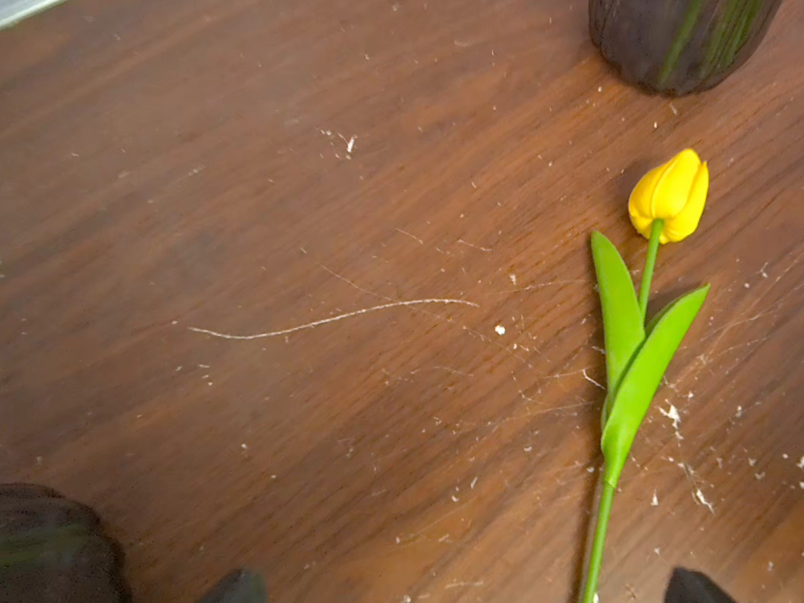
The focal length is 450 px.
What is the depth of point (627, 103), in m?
0.281
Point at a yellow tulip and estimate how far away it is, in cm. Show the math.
Pixel: (670, 195)
Edge pixels: (653, 169), (693, 232)
Span in the image = sqrt((693 - 653)^2 + (232 - 169)^2) = 75 px
Actual span ≈ 3.7 cm
Distance from the camera = focal length * actual span / span in the image = 450 * 3.7 / 75 = 22.2 cm
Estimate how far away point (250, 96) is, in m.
0.270
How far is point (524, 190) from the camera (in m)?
0.255
